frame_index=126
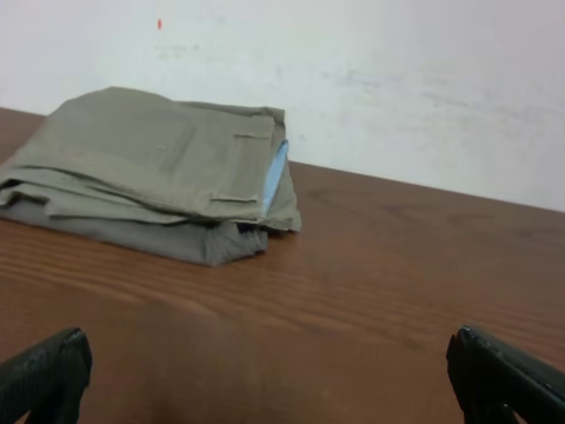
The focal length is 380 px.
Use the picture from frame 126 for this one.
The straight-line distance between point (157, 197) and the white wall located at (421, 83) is 408 millimetres.
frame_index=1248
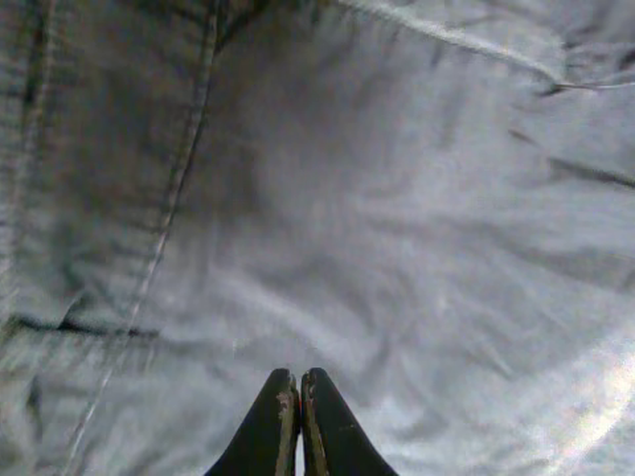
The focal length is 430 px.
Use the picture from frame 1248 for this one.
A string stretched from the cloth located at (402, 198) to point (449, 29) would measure 66 millimetres.
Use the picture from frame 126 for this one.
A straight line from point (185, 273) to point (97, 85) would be 382 millimetres long.
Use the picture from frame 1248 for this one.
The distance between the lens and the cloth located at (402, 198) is 173 millimetres.
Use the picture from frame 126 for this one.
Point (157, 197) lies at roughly 371 millimetres from the camera.
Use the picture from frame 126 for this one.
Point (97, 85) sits 571 millimetres from the camera.
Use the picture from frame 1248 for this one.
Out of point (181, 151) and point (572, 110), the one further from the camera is point (572, 110).
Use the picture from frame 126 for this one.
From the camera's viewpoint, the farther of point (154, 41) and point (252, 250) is point (154, 41).
